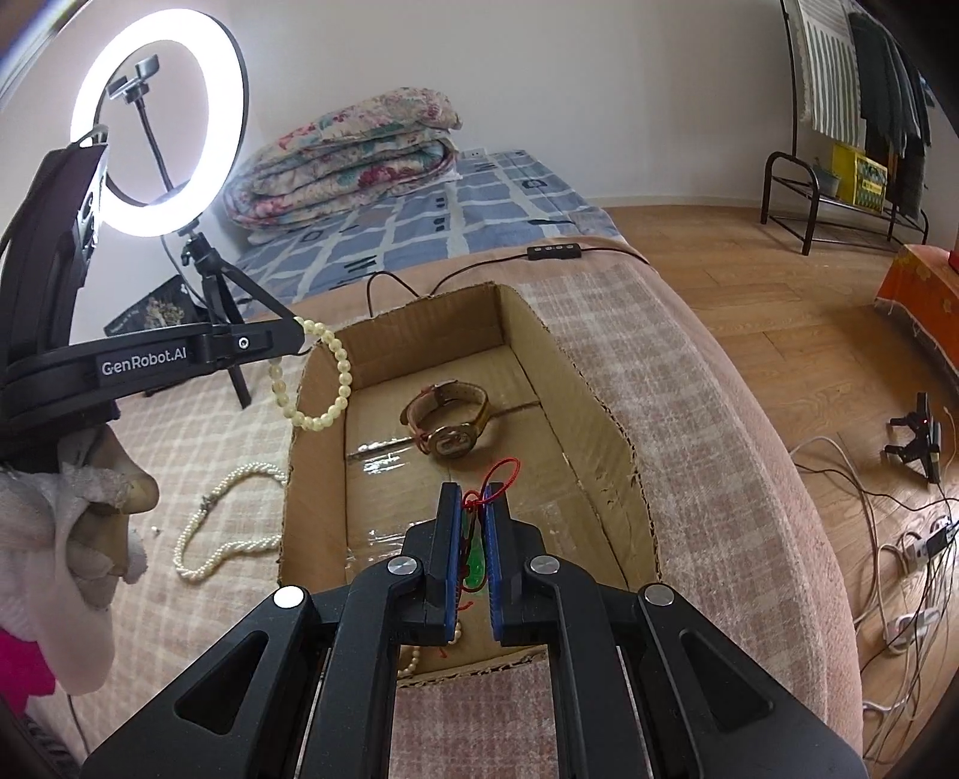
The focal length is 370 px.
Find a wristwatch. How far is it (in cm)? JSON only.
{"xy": [454, 439], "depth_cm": 24.0}
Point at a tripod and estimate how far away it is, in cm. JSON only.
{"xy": [211, 266], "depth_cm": 30.9}
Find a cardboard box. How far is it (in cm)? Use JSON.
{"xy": [361, 482], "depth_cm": 24.8}
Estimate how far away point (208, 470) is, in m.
0.295
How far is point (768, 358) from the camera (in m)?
0.651
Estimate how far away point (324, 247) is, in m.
0.720
